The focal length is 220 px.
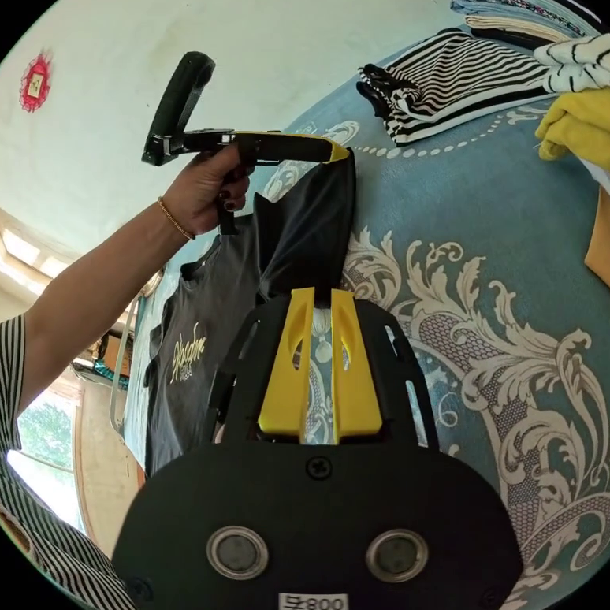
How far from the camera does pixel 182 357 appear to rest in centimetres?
49.4

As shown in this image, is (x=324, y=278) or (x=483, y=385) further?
(x=324, y=278)

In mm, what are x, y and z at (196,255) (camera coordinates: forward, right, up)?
(724, -386, 171)

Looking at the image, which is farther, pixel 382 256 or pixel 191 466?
pixel 382 256

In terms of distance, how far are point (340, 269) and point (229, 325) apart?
0.734 ft

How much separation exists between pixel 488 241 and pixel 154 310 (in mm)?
1390

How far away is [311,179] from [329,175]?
0.111 ft

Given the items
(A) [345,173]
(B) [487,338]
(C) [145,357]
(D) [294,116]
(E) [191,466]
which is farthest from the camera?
(C) [145,357]

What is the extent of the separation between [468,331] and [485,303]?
24mm

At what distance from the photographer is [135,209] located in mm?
889

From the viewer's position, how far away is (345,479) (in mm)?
43

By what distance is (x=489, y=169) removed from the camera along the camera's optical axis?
14.2 centimetres

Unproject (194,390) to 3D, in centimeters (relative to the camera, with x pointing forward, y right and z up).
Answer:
(38.3, -21.6, -16.5)

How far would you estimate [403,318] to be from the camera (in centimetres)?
16.6

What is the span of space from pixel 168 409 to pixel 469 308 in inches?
23.49

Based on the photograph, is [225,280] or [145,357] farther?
[145,357]

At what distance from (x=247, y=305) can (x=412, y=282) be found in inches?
9.80

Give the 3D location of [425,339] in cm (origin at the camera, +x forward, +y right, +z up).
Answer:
(15.0, 9.0, -2.6)

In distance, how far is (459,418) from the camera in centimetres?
11.4

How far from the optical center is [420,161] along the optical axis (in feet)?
0.674

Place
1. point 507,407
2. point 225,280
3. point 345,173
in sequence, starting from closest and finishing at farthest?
point 507,407
point 345,173
point 225,280

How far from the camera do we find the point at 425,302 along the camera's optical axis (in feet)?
0.521

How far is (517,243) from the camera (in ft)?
0.380
